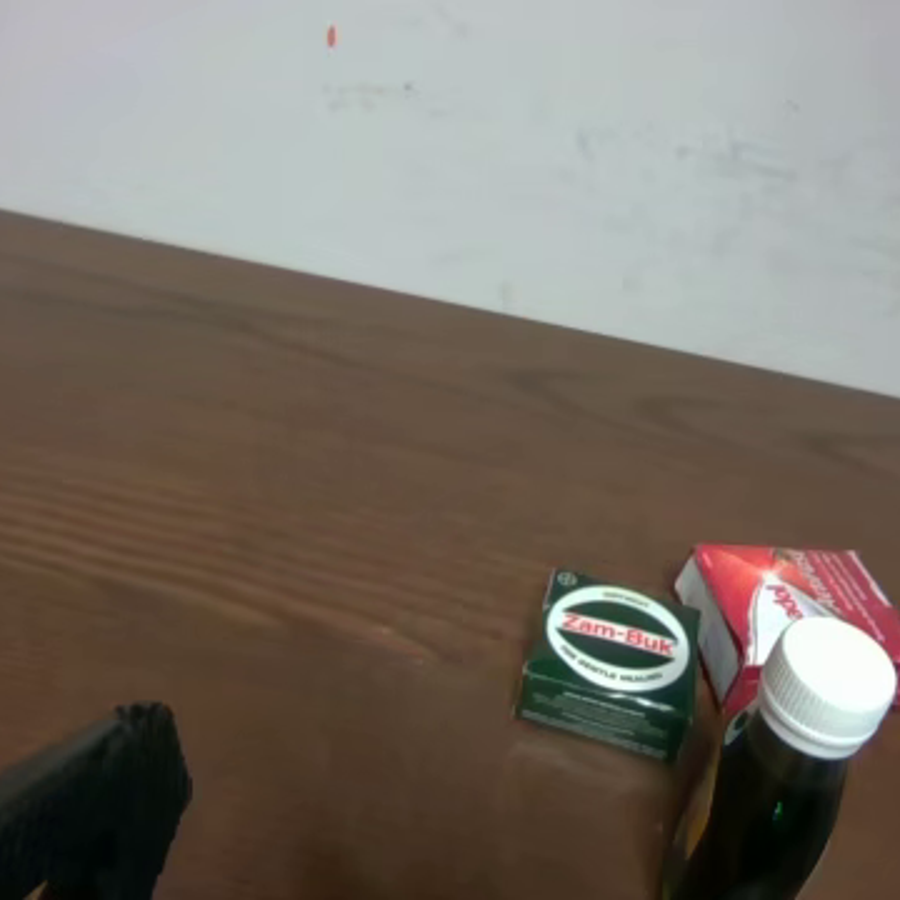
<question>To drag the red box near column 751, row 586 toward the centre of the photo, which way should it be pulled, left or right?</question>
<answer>left</answer>
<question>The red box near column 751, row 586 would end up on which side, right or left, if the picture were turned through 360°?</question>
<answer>right</answer>
